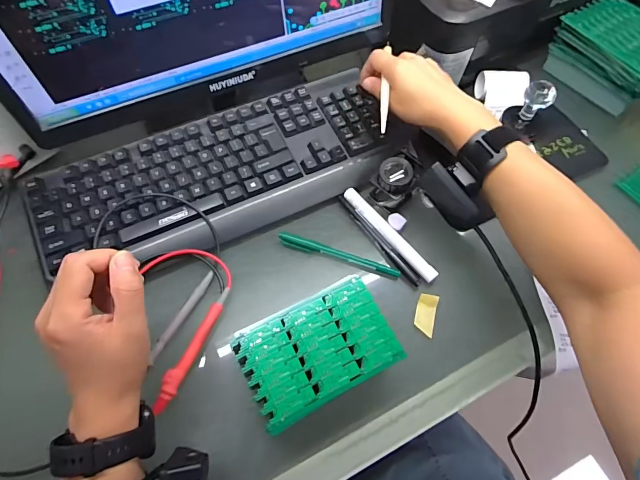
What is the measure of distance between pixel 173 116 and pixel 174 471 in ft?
1.380

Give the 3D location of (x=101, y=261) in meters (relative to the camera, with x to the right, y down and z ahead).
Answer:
(-0.151, 0.015, 0.265)

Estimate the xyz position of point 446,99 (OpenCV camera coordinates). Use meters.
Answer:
(0.129, -0.143, 0.390)

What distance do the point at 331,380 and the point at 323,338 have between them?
1.45 inches

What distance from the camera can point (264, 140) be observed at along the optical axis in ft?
1.516

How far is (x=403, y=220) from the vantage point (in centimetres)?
44.6

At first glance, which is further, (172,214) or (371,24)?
(371,24)

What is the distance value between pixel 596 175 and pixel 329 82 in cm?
36.9

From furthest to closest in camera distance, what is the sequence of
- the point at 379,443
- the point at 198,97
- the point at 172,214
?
the point at 198,97
the point at 172,214
the point at 379,443

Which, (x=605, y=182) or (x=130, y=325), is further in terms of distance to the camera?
(x=605, y=182)

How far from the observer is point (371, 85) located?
17.96 inches

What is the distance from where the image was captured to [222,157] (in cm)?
45.0

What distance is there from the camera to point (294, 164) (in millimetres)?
454

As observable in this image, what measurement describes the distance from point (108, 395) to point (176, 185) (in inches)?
9.39

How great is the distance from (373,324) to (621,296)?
0.194 m

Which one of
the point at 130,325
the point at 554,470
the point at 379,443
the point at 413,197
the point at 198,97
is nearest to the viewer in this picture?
the point at 130,325

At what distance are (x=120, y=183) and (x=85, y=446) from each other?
0.891 feet

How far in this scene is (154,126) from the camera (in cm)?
51.3

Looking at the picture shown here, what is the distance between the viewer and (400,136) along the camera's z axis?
484 mm

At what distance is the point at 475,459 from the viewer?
57.4 cm

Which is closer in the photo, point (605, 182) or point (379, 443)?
point (379, 443)

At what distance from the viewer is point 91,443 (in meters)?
0.259

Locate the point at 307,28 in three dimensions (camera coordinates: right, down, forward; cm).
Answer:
(-1.4, -24.8, 45.0)
